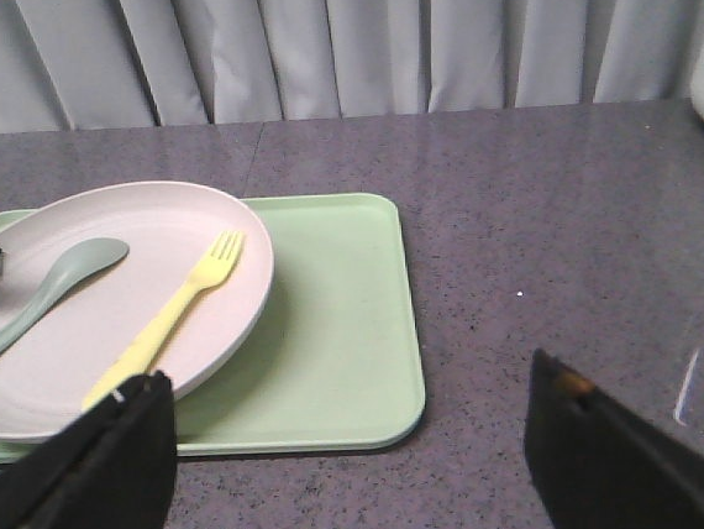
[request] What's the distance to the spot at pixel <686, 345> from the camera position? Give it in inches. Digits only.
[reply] 15.6
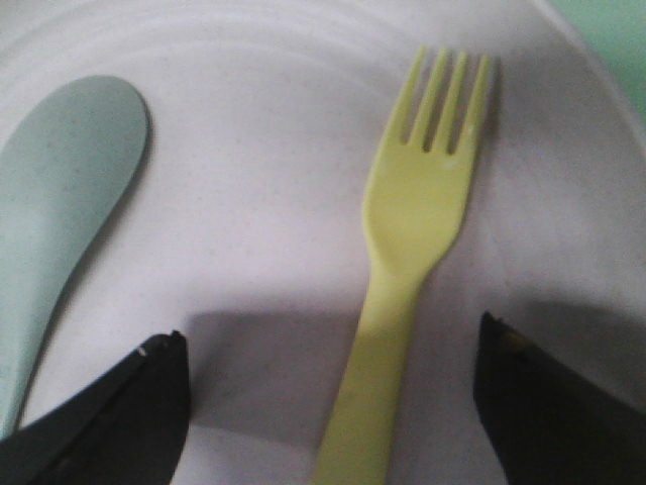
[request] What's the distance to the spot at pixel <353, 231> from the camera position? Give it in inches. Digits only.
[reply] 5.2
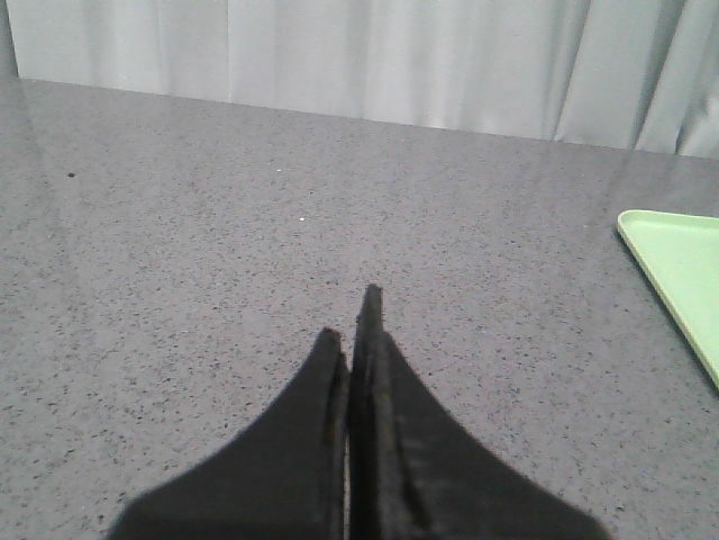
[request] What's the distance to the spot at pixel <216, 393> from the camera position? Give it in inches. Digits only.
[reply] 13.3
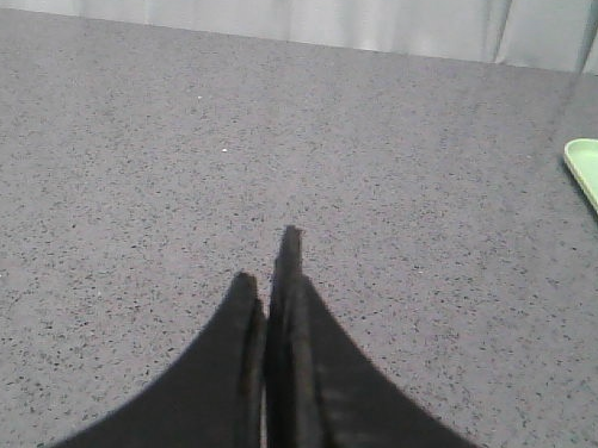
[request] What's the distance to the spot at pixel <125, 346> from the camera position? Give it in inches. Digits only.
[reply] 13.2
